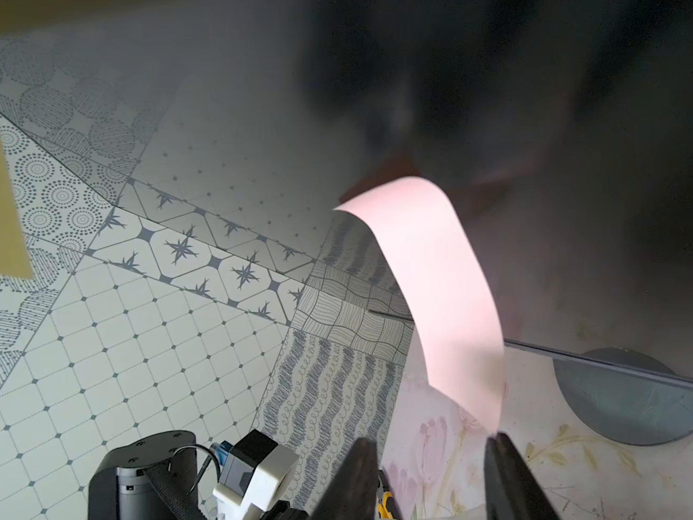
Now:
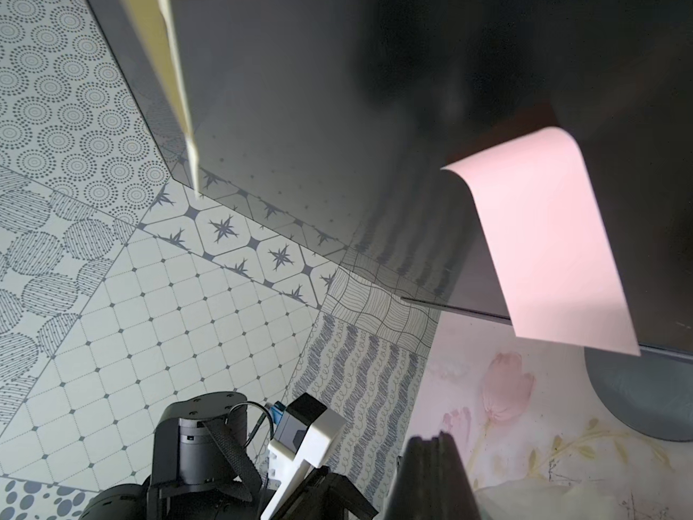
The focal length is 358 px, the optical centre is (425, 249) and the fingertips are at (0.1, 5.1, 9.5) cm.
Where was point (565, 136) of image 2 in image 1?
[431, 185]
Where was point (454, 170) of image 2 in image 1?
[349, 209]
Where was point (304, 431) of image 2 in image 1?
[250, 473]
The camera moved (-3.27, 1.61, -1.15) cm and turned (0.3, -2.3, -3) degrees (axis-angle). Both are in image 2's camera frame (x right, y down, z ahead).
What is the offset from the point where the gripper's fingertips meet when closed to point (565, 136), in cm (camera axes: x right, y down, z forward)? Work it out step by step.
Match in image 1: (431, 185)
Lens distortion: small
Without the rotation = (431, 185) rotated by (-0.3, 2.3, 3) degrees = (449, 188)
Shift in x = 449 - 565 = -116 px
Pixels from centre = 449 - 425 = 24 px
Depth = (focal length · move right - pixels from centre · move ahead) / shift = (358 · (-3.27) - 24 · (-1.15)) / (-116) = (-1170.66 - (-27.6)) / (-116) = -1143.06 / (-116) = 9.9 cm
Right of the camera ≈ 3.8 cm
Down from the camera ≈ -2.9 cm
From the fingertips = (right, down, depth) - fingertips = (3.8, -2.9, 9.9) - (0.1, 5.1, 9.5) = (3.7, -8.0, 0.4) cm
Between the fingers? no
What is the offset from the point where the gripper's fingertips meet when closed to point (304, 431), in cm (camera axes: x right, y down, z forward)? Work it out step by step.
Match in image 1: (250, 473)
Lens distortion: small
Without the rotation = (250, 473) rotated by (-0.3, 2.3, 3) degrees = (256, 462)
Shift in x = 256 - 304 = -48 px
Pixels from centre = 256 - 425 = -169 px
Depth = (focal length · move right - pixels from centre · move ahead) / shift = (358 · (-3.27) - (-169) · (-1.15)) / (-48) = (-1170.66 - 194.35) / (-48) = -1365.01 / (-48) = 28.4 cm
Right of the camera ≈ -9.6 cm
Down from the camera ≈ 13.4 cm
From the fingertips = (right, down, depth) - fingertips = (-9.6, 13.4, 28.4) - (0.1, 5.1, 9.5) = (-9.7, 8.3, 18.9) cm
Between the fingers? no
